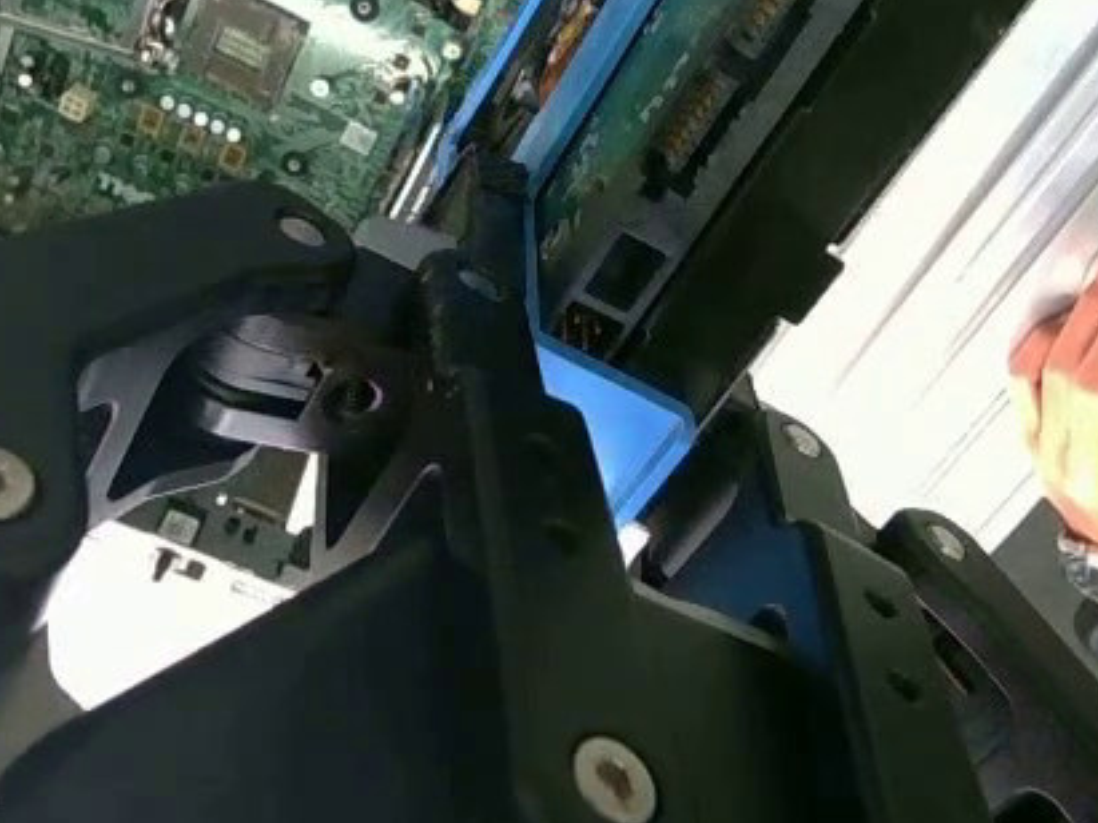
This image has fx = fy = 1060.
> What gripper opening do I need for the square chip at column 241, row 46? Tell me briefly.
4 centimetres
